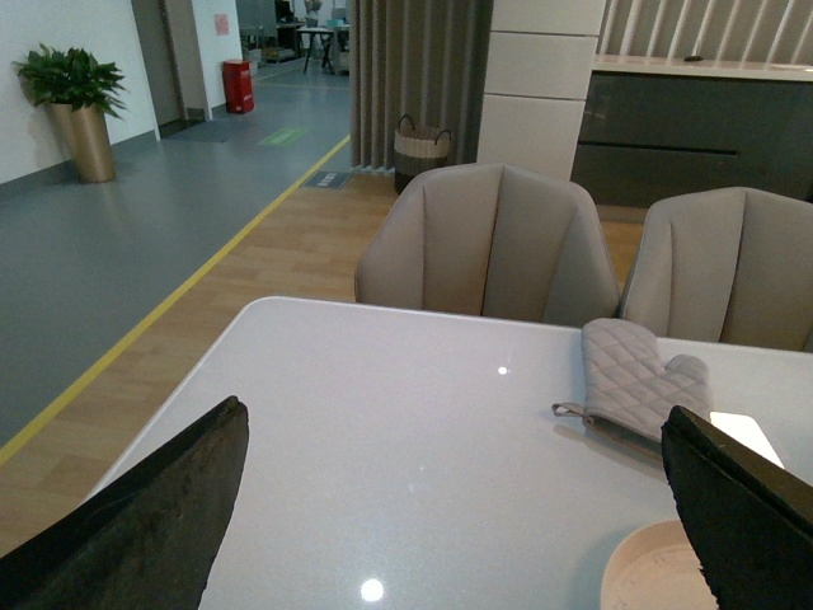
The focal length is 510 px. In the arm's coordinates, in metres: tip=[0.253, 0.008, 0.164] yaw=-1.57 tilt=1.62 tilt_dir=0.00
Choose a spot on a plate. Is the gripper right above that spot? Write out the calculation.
Plate: pixel (653, 568)
Going straight down, the gripper lands: below the picture
Error right in the picture ≈ 0.215 m
Error up in the picture ≈ 0.199 m
Picture right, in the arm's axes = (cos(yaw), sin(yaw)) = (cos(-1.57), sin(-1.57)) = (0.001, -1.000)
Picture up, in the arm's axes = (-sin(yaw), cos(yaw)) = (1.000, 0.001)
Move = error right * picture right + error up * picture up = 0.215 * (0.001, -1.000) + 0.199 * (1.000, 0.001) = (0.199, -0.215) m
Goal = tip + move = (0.253, 0.008) + (0.199, -0.215) = (0.452, -0.207) m
Distance to move = sqrt(0.199^2 + (-0.215)^2) = 0.293 m
Lined up (within 0.02 m)? 0.293 >= 0.02, so no
